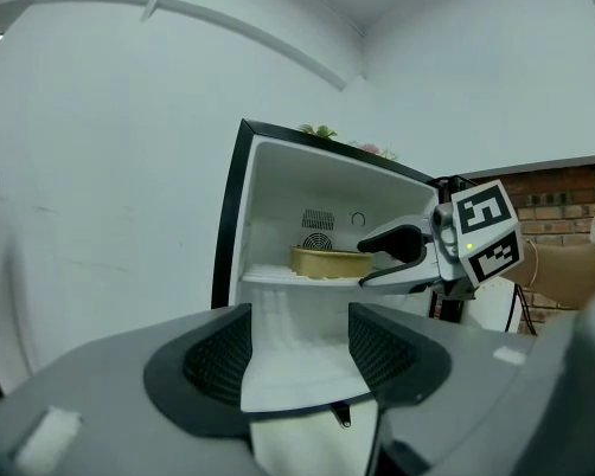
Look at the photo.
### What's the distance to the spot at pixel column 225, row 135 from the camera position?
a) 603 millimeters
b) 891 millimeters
a

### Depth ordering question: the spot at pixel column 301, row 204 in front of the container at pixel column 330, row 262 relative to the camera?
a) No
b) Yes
a

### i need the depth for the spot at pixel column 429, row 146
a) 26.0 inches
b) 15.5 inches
a

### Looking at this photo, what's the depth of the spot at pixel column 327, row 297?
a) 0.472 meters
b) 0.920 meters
a

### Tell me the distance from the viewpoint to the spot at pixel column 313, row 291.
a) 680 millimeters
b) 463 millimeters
b

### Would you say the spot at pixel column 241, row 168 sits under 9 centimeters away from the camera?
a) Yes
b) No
b

